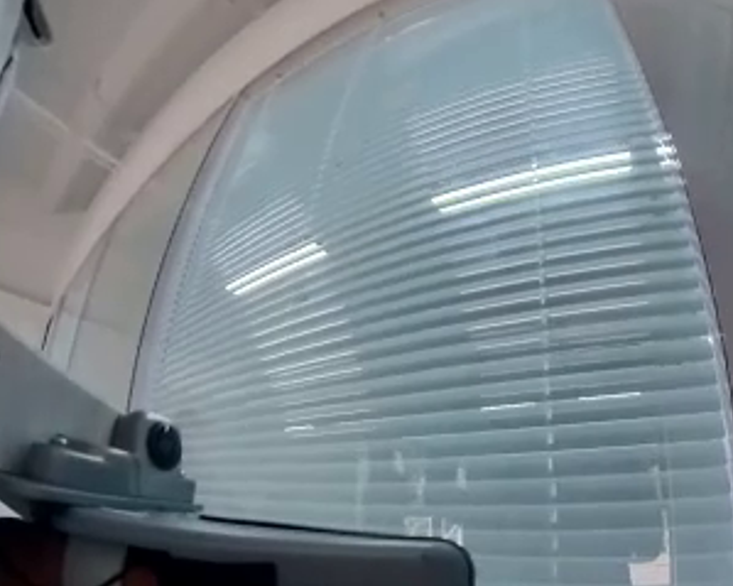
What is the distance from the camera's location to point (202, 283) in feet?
2.725

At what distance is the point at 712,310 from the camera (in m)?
0.221

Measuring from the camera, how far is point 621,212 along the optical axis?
1.054ft

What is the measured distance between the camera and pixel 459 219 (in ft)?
1.482

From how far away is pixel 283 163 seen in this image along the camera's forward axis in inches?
32.82

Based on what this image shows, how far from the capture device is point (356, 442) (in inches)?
15.82

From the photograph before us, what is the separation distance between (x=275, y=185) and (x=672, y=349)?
0.755 meters

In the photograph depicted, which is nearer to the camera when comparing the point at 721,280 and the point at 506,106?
the point at 721,280

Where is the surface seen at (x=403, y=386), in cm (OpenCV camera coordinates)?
(3.6, 9.7, 39.4)

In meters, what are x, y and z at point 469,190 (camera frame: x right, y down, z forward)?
(0.119, -0.132, 0.465)

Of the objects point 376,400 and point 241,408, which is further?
point 241,408

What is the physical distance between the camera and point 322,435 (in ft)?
1.443

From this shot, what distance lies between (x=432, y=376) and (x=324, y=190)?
41.5cm

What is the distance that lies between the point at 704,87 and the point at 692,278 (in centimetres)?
28.2

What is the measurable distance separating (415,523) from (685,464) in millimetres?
256

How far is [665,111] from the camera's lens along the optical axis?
340mm

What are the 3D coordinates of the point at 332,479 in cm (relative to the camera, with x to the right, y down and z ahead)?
(-5.0, 20.5, 40.2)

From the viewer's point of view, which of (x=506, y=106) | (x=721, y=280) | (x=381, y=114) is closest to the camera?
(x=721, y=280)

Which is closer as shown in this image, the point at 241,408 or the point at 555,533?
the point at 555,533

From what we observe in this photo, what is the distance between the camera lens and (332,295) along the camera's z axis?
0.534m

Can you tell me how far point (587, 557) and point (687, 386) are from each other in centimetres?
16.8

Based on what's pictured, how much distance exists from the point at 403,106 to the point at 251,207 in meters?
0.360

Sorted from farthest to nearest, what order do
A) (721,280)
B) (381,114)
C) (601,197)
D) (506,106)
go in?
1. (381,114)
2. (506,106)
3. (601,197)
4. (721,280)
